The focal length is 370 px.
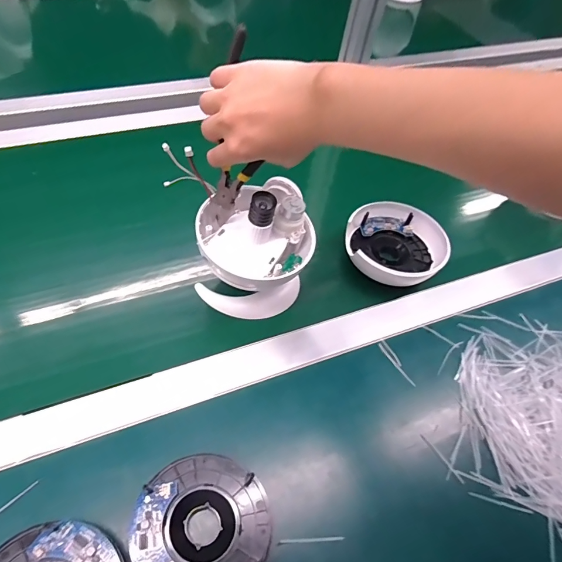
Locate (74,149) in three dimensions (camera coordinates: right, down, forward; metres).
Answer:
(-0.284, -0.175, 0.512)

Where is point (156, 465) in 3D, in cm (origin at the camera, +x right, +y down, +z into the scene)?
(-11.0, 16.2, 29.9)

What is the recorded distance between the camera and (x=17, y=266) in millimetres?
468

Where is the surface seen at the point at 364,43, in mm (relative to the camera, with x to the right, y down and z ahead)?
(135, -392, 692)

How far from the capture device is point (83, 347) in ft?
1.298

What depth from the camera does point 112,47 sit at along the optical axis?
957mm

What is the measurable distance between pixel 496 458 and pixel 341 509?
0.519 feet

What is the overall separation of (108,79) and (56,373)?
36.62 inches

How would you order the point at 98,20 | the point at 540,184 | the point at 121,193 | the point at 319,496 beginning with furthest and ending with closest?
the point at 98,20, the point at 121,193, the point at 319,496, the point at 540,184

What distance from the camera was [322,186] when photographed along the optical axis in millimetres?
896

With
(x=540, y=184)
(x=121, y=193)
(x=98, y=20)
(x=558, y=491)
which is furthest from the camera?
(x=98, y=20)

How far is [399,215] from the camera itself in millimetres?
493

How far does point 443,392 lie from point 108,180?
1.659 feet

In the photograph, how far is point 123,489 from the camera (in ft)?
0.925

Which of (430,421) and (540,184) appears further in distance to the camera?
(430,421)

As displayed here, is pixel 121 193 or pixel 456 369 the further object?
pixel 121 193

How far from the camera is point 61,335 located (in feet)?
1.273

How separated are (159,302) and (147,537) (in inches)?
9.51

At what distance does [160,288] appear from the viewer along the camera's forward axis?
0.418 m

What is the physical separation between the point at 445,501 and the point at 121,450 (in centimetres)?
28.4

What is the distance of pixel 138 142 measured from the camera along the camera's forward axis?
535mm

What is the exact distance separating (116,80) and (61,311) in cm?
87.6

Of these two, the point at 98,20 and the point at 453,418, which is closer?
the point at 453,418
